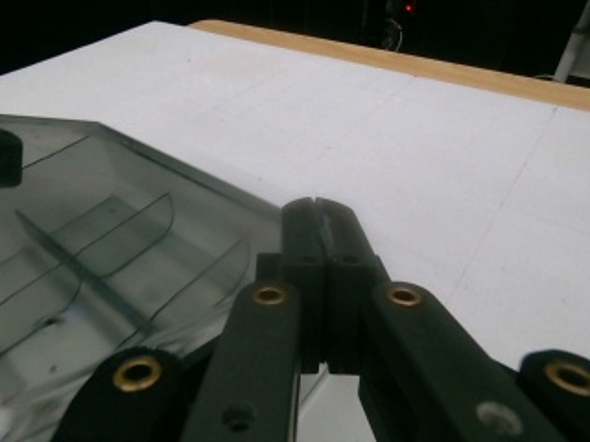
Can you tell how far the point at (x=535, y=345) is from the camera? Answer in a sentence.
The camera is 6.8 inches from the point at (x=535, y=345).
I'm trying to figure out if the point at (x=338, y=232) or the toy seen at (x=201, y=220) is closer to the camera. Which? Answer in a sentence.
I don't see any toy in this image.
